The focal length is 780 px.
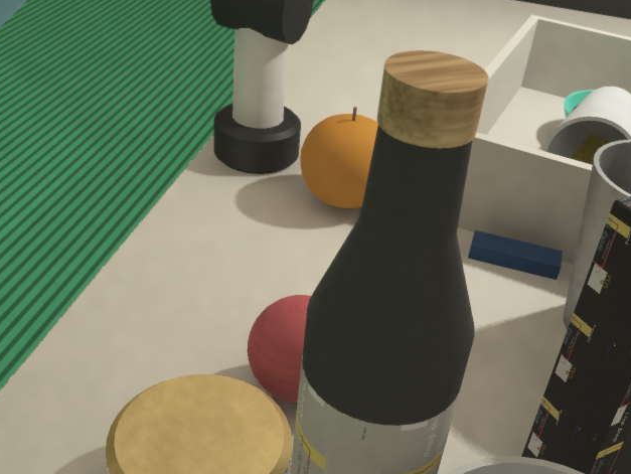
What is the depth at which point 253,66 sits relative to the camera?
0.58 metres

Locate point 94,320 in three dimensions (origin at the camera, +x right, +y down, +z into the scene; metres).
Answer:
(-0.132, 0.050, 0.465)

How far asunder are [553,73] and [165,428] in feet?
1.94

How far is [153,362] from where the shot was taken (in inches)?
17.32

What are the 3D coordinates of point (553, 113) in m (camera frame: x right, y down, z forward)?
(0.234, -0.122, 0.762)

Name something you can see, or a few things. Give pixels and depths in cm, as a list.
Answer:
- block [515, 255]: 54.0 cm
- can [198, 464]: 34.2 cm
- bottle [388, 323]: 24.7 cm

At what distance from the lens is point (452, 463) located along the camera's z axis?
0.40m

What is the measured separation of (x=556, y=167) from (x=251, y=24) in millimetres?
237

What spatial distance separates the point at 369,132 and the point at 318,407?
315 millimetres

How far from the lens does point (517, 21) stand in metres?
0.99

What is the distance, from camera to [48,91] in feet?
7.48

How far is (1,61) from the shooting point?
2419 mm

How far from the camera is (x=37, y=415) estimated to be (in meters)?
0.40

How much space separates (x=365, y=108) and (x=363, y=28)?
0.22m

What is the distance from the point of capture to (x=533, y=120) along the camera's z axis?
745 mm
